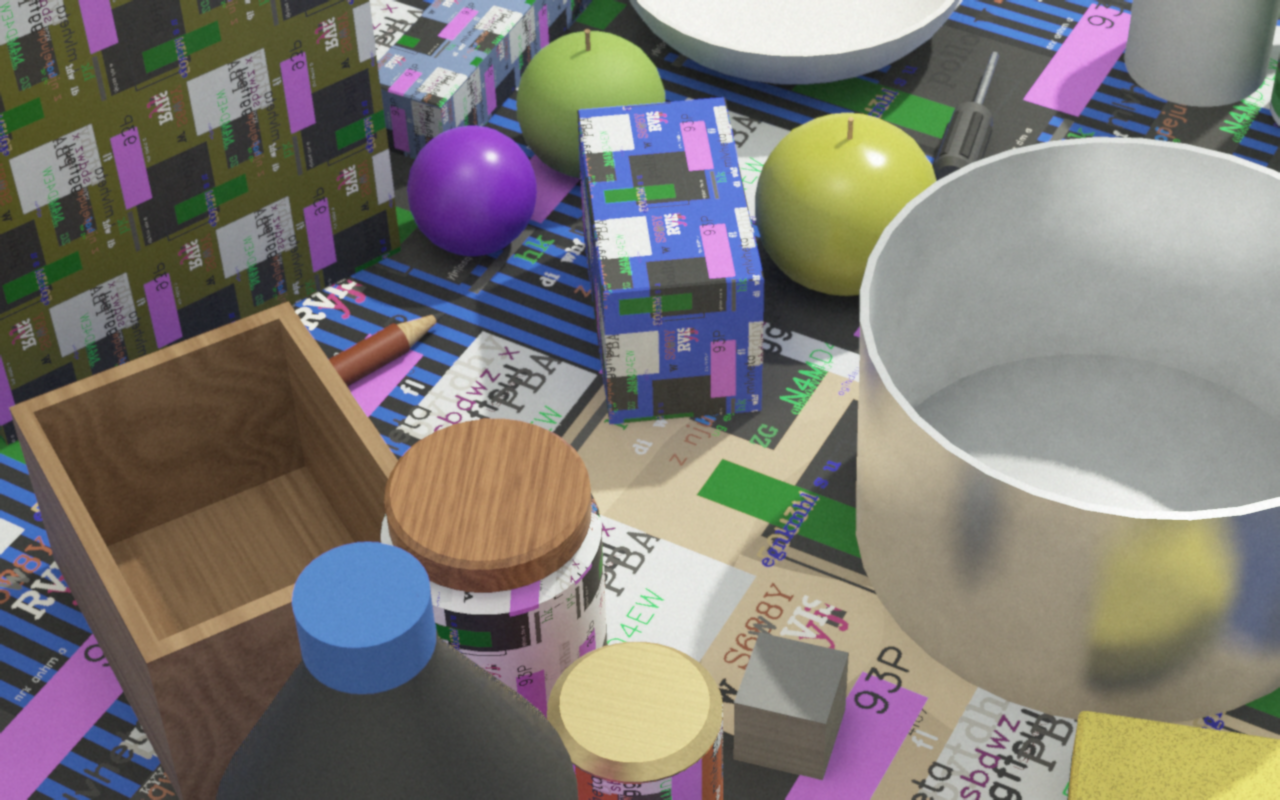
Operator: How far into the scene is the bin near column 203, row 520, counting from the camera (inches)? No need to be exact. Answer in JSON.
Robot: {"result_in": 38}
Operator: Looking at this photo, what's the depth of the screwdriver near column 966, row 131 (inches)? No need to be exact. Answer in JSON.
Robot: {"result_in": 43}
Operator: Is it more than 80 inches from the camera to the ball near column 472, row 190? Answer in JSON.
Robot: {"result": false}
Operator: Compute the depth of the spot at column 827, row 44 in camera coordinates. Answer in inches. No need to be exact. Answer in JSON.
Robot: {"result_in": 46}
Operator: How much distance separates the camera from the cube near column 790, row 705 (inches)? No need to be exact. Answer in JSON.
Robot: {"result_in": 33}
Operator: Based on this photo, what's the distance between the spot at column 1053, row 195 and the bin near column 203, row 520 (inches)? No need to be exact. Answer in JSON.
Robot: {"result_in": 14}
